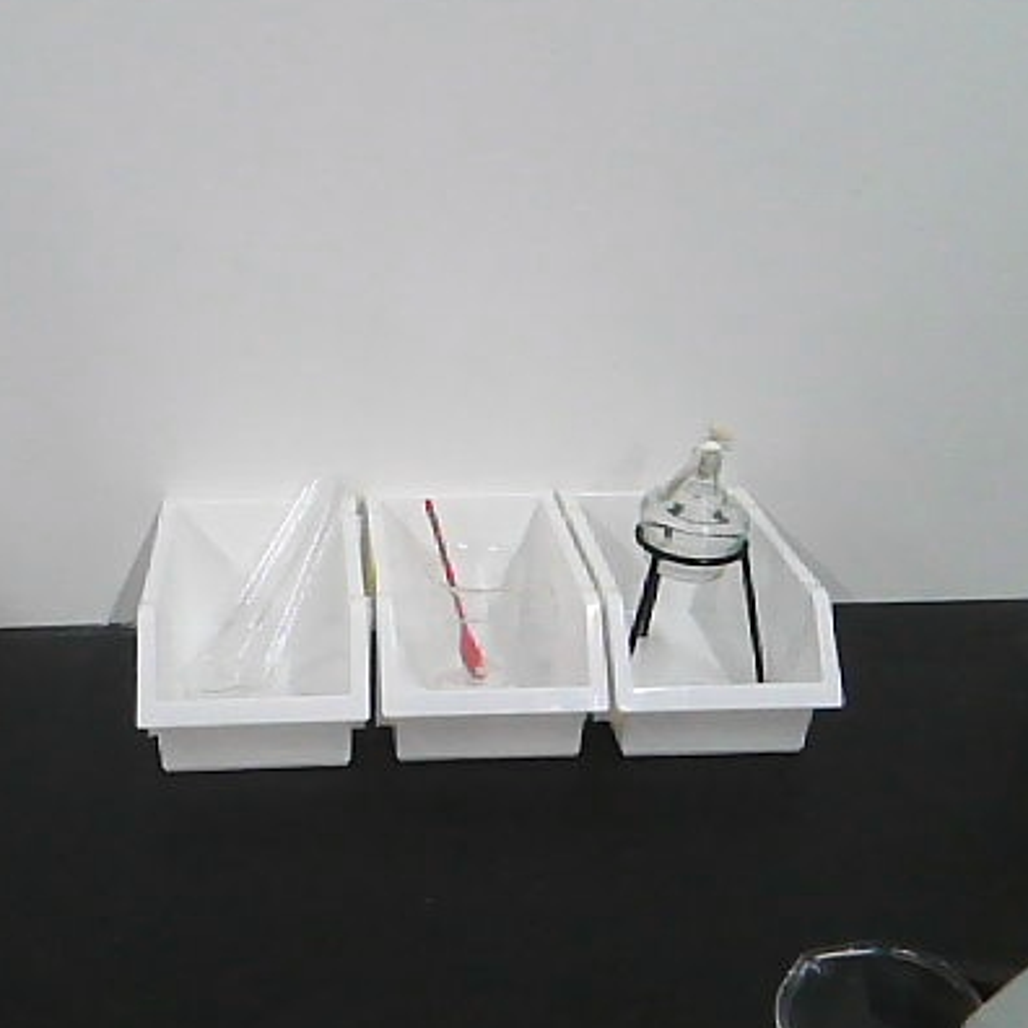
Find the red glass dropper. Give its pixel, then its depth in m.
(471, 650), 0.985 m
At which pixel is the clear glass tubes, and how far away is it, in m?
(245, 645), 0.997 m
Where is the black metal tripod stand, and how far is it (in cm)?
(652, 562), 103.6 cm
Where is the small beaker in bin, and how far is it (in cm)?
(484, 616), 101.3 cm
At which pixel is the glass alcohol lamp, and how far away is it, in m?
(697, 499), 0.904 m
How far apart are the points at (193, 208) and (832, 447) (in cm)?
54.6
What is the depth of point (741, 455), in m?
1.04
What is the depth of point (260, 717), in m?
0.85
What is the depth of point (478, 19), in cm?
89.4
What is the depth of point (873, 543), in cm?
109.6
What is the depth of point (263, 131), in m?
0.92
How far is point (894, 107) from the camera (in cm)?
94.5
